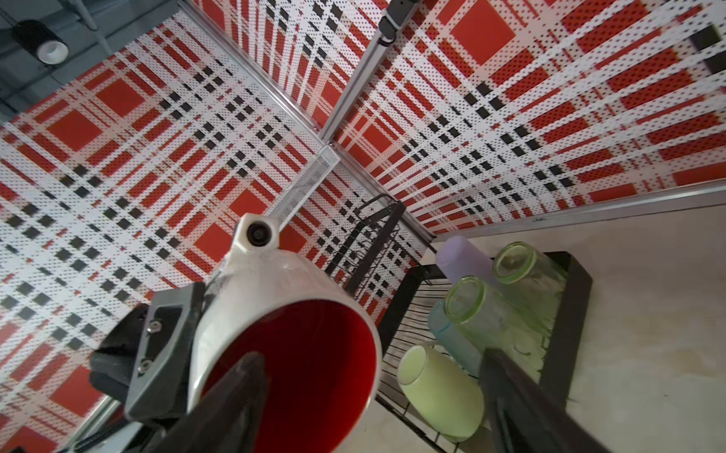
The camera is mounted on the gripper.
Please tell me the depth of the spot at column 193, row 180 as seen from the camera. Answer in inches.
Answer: 29.3 in
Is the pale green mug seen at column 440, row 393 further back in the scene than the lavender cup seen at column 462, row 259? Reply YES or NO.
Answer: NO
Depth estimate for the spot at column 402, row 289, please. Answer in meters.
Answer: 0.728 m
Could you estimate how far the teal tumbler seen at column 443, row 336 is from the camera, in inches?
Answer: 16.4 in
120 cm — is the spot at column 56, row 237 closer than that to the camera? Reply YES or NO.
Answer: YES
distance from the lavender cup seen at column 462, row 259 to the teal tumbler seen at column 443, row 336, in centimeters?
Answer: 11.1 cm
